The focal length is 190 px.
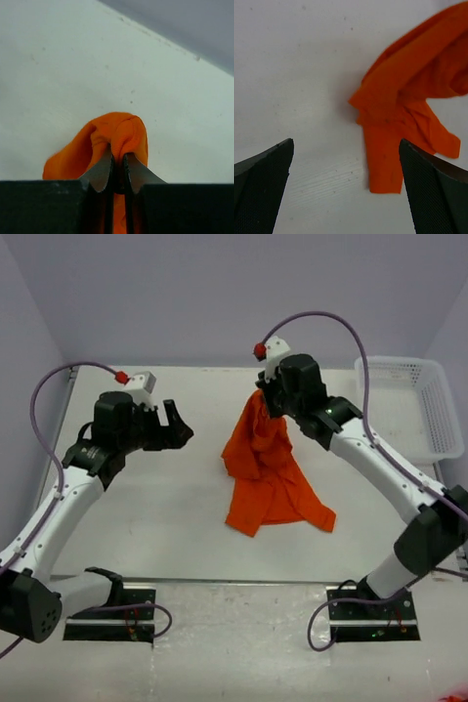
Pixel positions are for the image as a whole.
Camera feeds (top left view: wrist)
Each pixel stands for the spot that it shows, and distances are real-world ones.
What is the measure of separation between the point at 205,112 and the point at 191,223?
473 mm

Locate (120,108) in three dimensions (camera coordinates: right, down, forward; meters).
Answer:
(0.009, -0.021, 0.447)

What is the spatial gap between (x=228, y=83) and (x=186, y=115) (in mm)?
148

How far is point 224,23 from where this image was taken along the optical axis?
414mm

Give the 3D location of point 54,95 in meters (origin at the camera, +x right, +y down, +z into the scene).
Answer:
(-0.144, -0.050, 0.446)

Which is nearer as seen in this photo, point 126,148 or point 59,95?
point 126,148

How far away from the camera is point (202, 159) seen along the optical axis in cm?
42.5

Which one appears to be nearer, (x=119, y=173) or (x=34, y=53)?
(x=119, y=173)

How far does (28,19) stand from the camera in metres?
0.498

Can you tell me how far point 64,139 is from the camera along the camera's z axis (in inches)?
16.54

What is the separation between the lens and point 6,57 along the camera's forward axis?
1.527ft

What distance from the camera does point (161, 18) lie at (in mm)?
490

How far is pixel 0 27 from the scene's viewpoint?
0.487 m

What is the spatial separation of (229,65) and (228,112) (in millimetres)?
134

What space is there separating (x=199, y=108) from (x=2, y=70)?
478 mm

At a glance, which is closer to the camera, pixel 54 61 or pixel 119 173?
pixel 119 173

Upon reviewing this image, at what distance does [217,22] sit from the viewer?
419 millimetres
